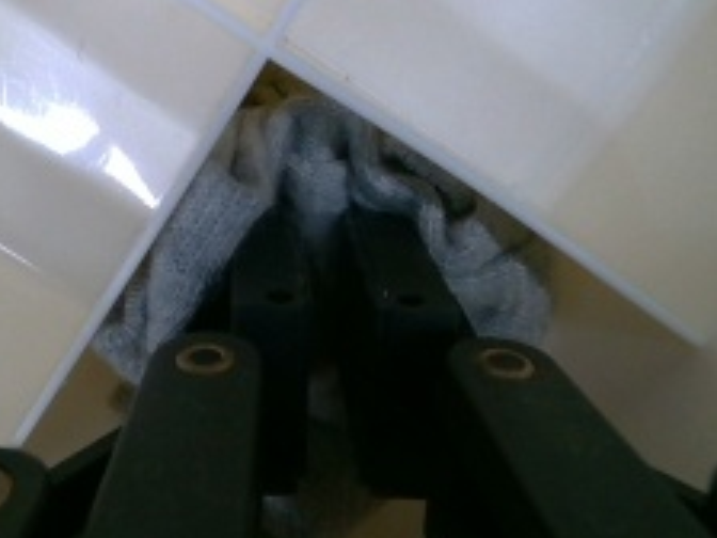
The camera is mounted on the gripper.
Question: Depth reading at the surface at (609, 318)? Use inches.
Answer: 4.0

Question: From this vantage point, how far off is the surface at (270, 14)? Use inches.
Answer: 4.3

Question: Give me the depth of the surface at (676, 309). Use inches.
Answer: 3.6

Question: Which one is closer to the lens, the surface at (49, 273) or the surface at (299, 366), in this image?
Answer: surface at (299, 366)

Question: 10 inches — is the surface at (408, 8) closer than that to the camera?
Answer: Yep

